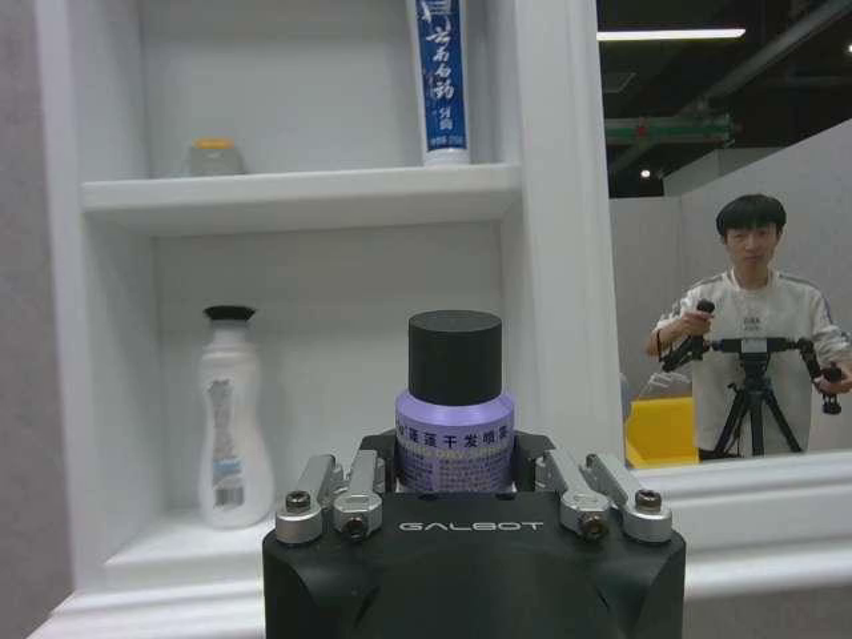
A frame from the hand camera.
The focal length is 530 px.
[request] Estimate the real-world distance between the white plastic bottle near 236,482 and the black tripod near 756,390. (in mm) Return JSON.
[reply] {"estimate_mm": 1839}
